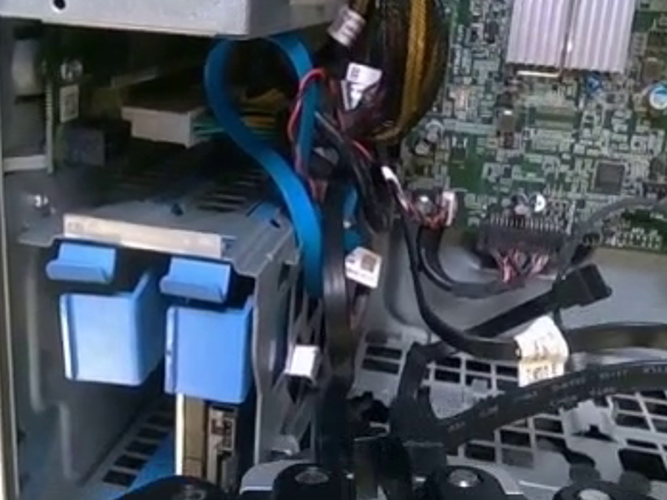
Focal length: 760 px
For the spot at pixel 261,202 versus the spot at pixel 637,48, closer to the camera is the spot at pixel 261,202.
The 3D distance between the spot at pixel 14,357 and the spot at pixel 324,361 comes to ten centimetres.
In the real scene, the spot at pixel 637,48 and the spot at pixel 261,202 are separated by sixteen centimetres, point to point.
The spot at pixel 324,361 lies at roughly twenty-seven centimetres from the camera.
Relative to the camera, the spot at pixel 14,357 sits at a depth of twenty-one centimetres.
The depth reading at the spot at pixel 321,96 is twenty-three centimetres.
